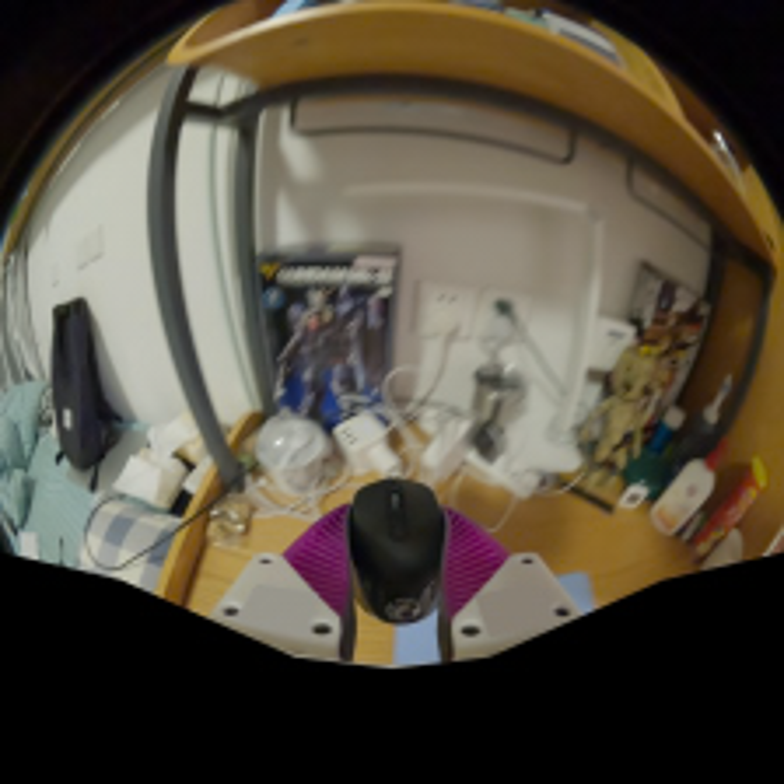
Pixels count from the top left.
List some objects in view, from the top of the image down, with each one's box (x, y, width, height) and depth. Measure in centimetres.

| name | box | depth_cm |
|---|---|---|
| Gundam model box | [259, 245, 140, 185] | 39.0 |
| white wall socket | [416, 280, 60, 60] | 45.4 |
| white wall socket | [472, 290, 60, 50] | 44.5 |
| clear plastic container | [256, 410, 73, 87] | 38.5 |
| white power adapter | [332, 413, 70, 63] | 44.2 |
| white power adapter | [420, 420, 52, 66] | 40.9 |

